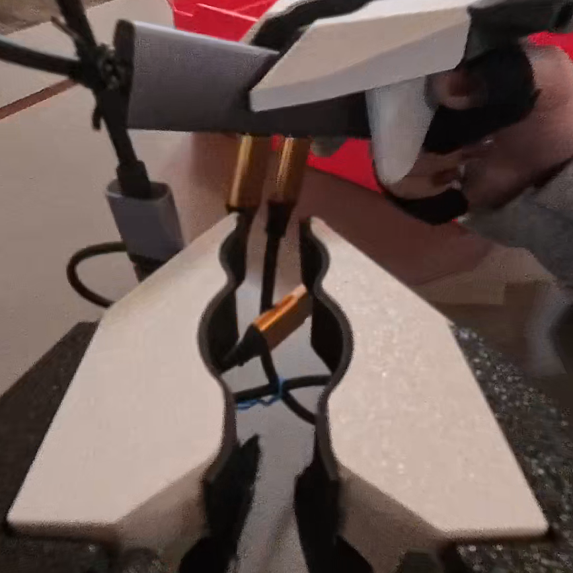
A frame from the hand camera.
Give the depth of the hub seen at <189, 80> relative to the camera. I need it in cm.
Around 11.9 centimeters
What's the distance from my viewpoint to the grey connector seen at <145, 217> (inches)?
Around 4.7 inches
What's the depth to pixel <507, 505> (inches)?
Around 2.7 inches
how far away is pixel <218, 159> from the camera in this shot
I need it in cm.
Around 42.7 centimeters
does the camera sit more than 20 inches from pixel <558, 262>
No
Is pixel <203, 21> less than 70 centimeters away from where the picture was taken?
Yes
